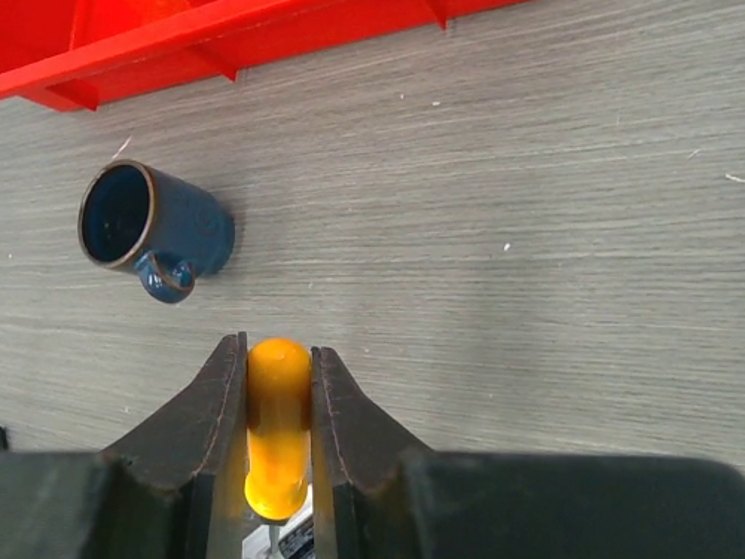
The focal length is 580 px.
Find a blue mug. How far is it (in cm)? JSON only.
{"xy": [152, 225], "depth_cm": 31.3}
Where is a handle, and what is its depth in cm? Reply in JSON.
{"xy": [165, 275], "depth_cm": 32.3}
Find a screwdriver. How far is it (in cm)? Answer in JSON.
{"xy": [278, 362], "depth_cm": 12.6}
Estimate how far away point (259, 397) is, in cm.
12.7
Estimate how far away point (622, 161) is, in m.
0.263
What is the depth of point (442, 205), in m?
0.307
